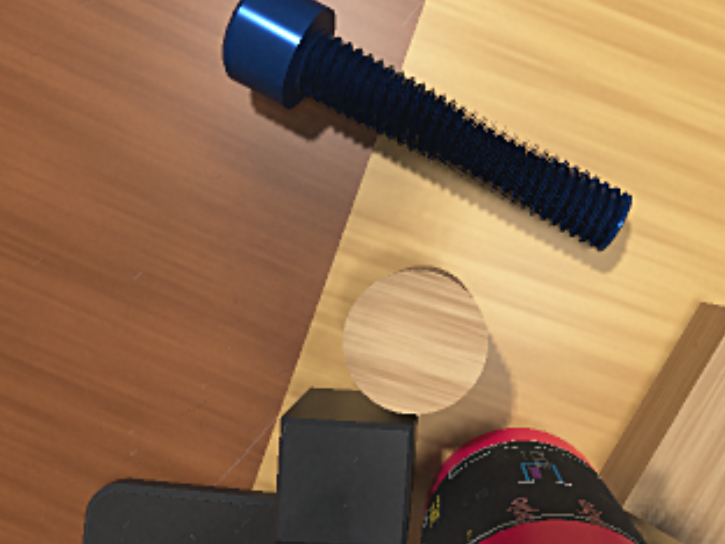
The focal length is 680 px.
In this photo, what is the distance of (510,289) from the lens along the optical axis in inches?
8.31

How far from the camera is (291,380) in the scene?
0.723 feet

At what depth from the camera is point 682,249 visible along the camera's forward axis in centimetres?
20.4

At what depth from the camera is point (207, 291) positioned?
0.223 m

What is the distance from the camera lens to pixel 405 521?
0.176m

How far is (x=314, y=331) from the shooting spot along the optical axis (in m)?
0.219

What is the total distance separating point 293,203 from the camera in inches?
8.63

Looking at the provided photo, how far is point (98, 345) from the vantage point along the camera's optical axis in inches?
8.97

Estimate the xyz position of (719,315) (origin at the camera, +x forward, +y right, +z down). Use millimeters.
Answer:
(186, 105, 13)

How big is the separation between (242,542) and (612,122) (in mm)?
173

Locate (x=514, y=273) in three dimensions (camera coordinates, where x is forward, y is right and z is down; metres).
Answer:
(0.211, 0.049, 0.001)
